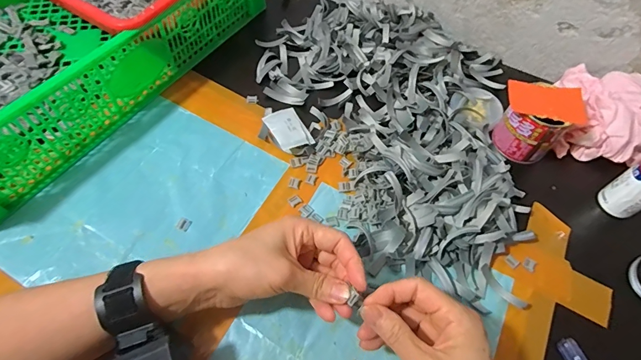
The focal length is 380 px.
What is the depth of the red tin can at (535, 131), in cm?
44.2
